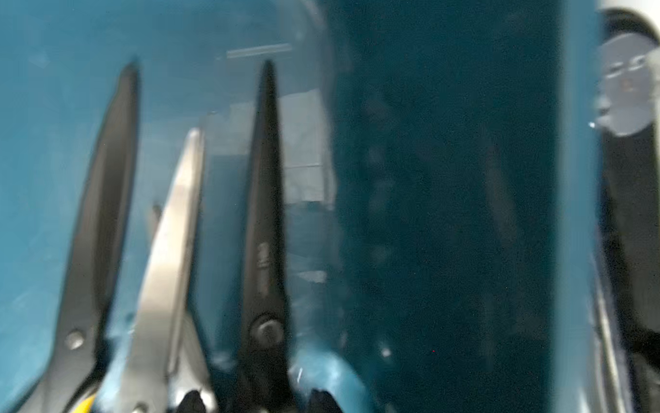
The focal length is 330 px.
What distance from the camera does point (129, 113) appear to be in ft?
0.288

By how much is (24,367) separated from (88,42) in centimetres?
9.4

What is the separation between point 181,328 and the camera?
92 millimetres

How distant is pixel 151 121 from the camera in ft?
0.295

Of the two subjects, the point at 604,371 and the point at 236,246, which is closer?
the point at 236,246

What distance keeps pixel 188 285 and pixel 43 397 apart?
51 mm

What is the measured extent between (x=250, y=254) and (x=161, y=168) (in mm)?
36

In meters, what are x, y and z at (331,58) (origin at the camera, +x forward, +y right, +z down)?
(0.102, -0.001, -0.041)

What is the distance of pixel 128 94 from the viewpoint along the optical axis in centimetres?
8.8

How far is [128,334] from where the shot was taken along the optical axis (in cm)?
8.9

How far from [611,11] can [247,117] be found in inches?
4.60

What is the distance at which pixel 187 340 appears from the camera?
9.3 centimetres

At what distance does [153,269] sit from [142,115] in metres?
0.043

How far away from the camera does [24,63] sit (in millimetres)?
79

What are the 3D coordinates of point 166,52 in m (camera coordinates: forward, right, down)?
(0.090, -0.048, -0.042)

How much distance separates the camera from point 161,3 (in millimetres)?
89

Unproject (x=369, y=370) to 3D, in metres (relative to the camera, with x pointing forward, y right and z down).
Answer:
(0.105, 0.011, 0.048)

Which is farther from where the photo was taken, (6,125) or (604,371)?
(604,371)

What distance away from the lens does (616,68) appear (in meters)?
0.120

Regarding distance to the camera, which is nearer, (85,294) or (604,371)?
(85,294)

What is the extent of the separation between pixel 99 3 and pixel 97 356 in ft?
0.318
